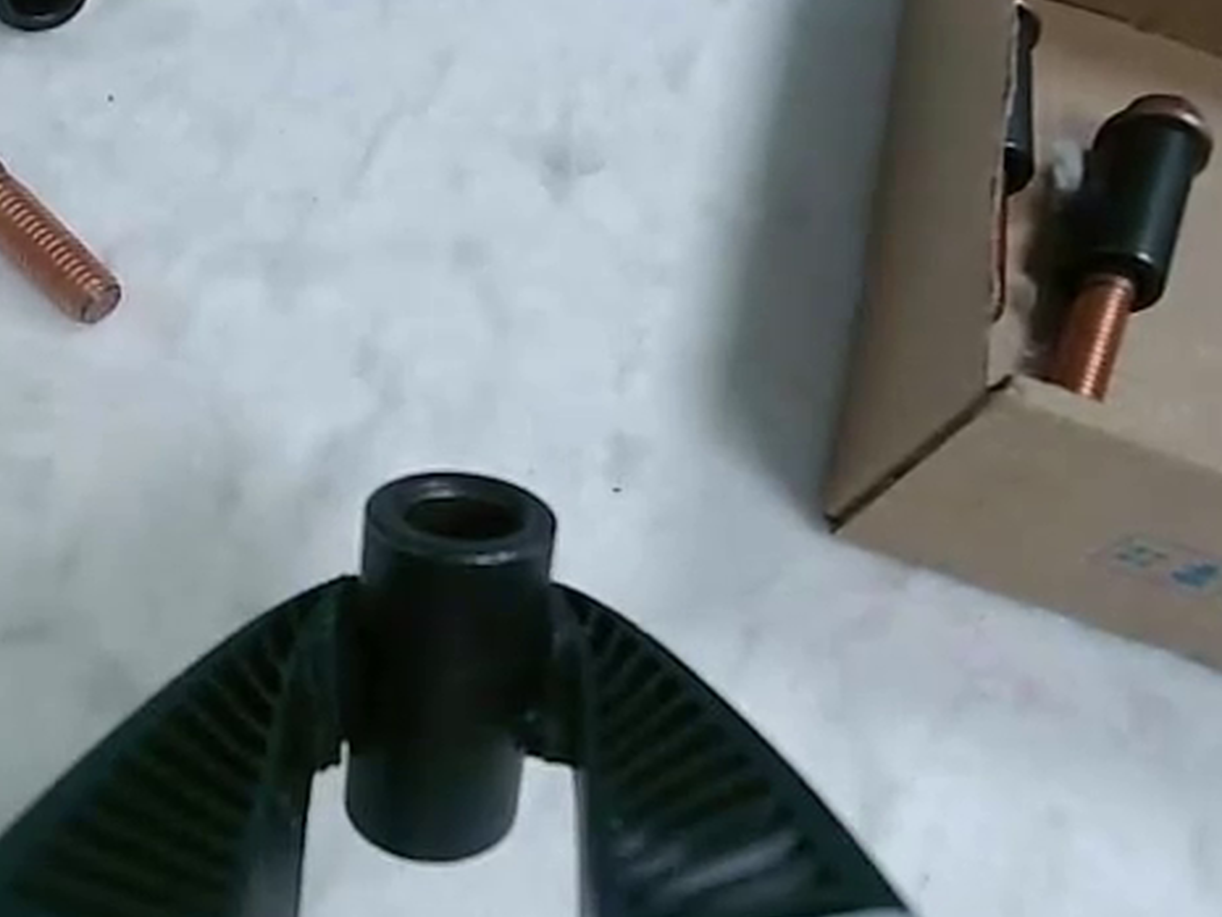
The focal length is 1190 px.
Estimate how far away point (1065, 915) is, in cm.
17.0
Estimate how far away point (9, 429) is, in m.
0.186
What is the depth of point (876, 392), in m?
0.191
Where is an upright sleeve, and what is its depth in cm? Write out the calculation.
Pixel: (453, 655)
Opposite edges: (451, 473), (464, 859)
Apparent size = √((464 - 451)² + (859 - 473)²) = 386 px
Actual size ≈ 4.2 cm
Distance from the camera = focal length · actual size / apparent size = 1190 · 4.2 / 386 = 12.9 cm
